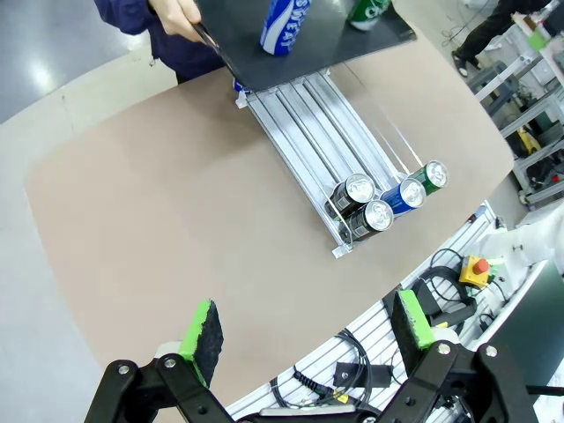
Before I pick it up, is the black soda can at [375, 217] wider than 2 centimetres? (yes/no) Yes
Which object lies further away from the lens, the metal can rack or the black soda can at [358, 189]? The metal can rack
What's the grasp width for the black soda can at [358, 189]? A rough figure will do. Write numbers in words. Five centimetres
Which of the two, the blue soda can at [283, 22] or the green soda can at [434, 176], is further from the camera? The green soda can
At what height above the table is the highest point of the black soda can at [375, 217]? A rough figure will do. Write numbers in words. Thirteen centimetres
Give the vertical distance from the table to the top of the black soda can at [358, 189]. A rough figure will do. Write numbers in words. Thirteen centimetres
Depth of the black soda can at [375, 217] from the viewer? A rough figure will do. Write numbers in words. Forty-nine centimetres
